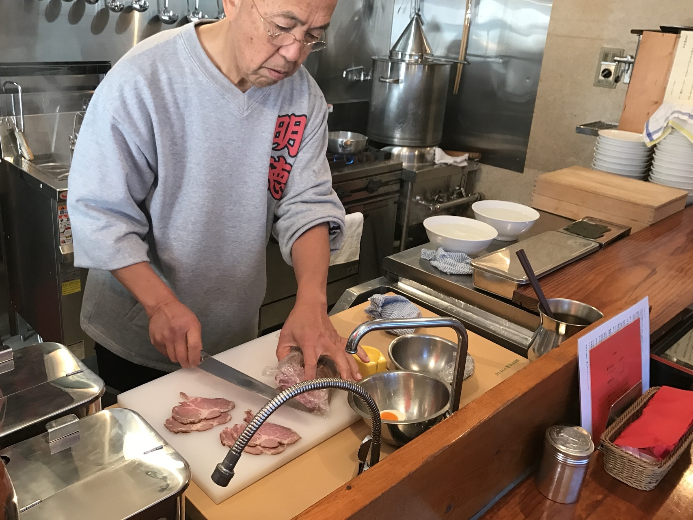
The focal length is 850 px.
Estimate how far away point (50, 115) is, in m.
3.042
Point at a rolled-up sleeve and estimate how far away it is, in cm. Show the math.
Position in the image: (309, 188)
Edges: (290, 264), (312, 80)
Apparent span = √((312 - 290)² + (264 - 80)²) = 185 px
Physical span ≈ 39.4 cm
Distance from the camera = focal length · physical span / apparent span = 850 · 39.4 / 185 = 181.0 cm
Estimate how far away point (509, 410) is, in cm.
131.8
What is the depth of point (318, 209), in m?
1.793
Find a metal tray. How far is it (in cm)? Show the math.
Position in the image: (539, 255)
Edges: (473, 280), (596, 242)
Apparent span = √((596 - 473)² + (280 - 242)²) = 129 px
Physical span ≈ 29.8 cm
Distance from the camera = focal length · physical span / apparent span = 850 · 29.8 / 129 = 196.4 cm
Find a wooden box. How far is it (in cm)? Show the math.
Position in the image: (606, 196)
Edges: (534, 190), (684, 206)
Apparent span = √((684 - 534)² + (206 - 190)²) = 151 px
Physical span ≈ 42.8 cm
Distance from the camera = focal length · physical span / apparent span = 850 · 42.8 / 151 = 240.9 cm
